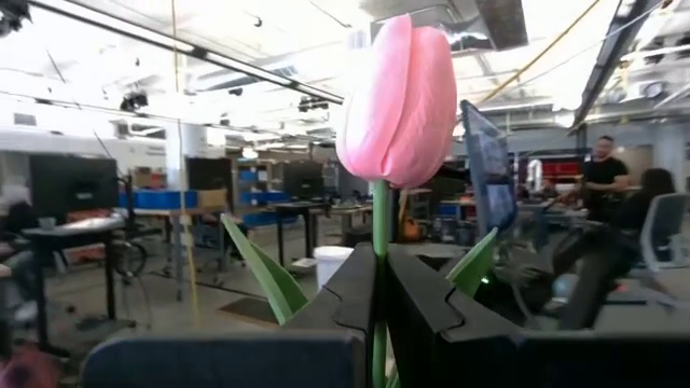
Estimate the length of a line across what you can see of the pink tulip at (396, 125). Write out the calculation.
Actual span ≈ 4.1 cm
Edge pixels: (381, 178), (424, 27)
Span in pixels = √((424 - 381)² + (178 - 27)²) = 157 px
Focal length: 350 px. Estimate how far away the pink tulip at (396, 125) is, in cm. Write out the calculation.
Distance = focal length × actual span / span in pixels = 350 × 4.1 / 157 = 9.1 cm
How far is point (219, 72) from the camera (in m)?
4.91
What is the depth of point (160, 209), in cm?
354.9
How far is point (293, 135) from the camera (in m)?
5.58
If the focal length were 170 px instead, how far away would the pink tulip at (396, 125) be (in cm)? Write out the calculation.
Distance = focal length × actual span / span in pixels = 170 × 4.1 / 157 = 4.4 cm
